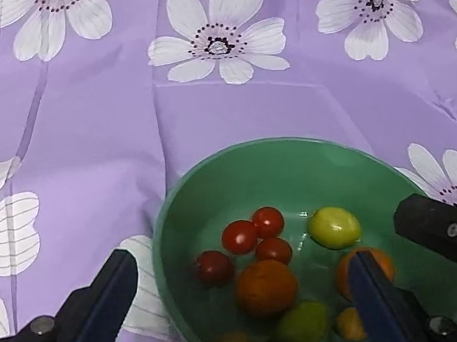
1. The orange at (265, 286): how wide? (Unit: meters)
Something like 0.042 m.
2. Which is the more faraway one, the orange at (265, 286) or the green bowl?
My answer is the green bowl.
3. In this picture, how far from the camera is the purple flowered cloth? (Unit: meters)
I'd say 0.398 m.
